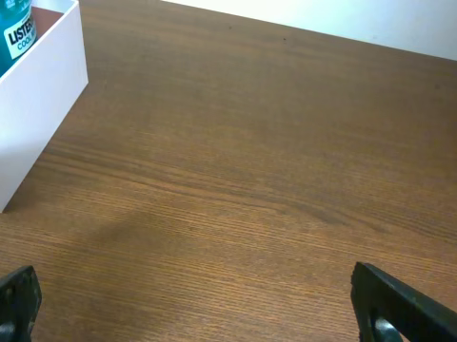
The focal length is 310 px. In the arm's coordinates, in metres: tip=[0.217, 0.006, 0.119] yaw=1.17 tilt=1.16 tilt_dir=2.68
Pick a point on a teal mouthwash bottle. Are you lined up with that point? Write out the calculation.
Teal mouthwash bottle: pixel (1, 19)
Where the gripper would land if lowered vertically: below the picture
Gap right in the picture ≈ -0.141 m
Gap up in the picture ≈ 0.201 m
Picture right, in the arm's axes = (cos(yaw), sin(yaw)) = (cos(1.17), sin(1.17)) = (0.390, 0.921)
Picture up, in the arm's axes = (-sin(yaw), cos(yaw)) = (-0.921, 0.390)
Move = gap right × picture right + gap up × picture up = -0.141 × (0.390, 0.921) + 0.201 × (-0.921, 0.390) = (-0.240, -0.051) m
Goal = tip + move = (0.217, 0.006) + (-0.240, -0.051) = (-0.023, -0.045) m
Distance to move = √((-0.240)² + (-0.051)²) = 0.245 m
Lined up (within 0.02 m)? 0.245 ≥ 0.02, so no
